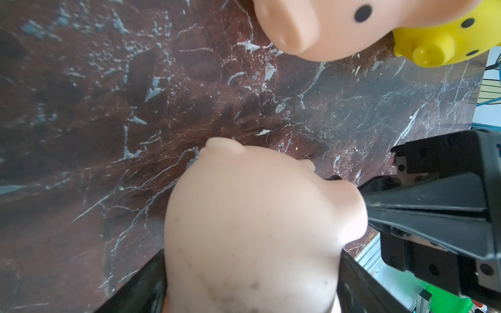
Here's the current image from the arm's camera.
To widen the gap between the peach rounded plastic piggy bank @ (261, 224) and the bright yellow plastic pig by nudging only the bright yellow plastic pig, which side of the bright yellow plastic pig do you touch, right or left, in the camera's view?
a) right b) left

b

Reading this image like a line of English text, which would you reach first, the peach rounded plastic piggy bank or the bright yellow plastic pig?
a) the peach rounded plastic piggy bank b) the bright yellow plastic pig

a

If this photo were flipped upside down, would the peach rounded plastic piggy bank appear above the bright yellow plastic pig?
a) yes b) no

a

